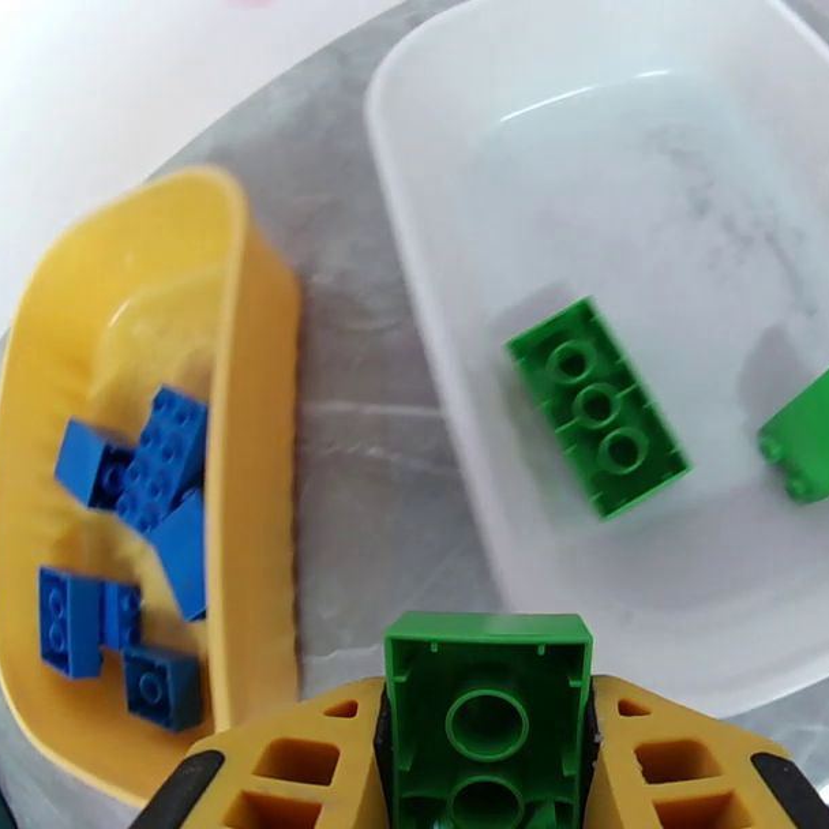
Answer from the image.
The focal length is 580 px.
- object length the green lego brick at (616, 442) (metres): 0.064
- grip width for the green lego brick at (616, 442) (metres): 0.031
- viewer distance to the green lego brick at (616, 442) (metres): 0.174
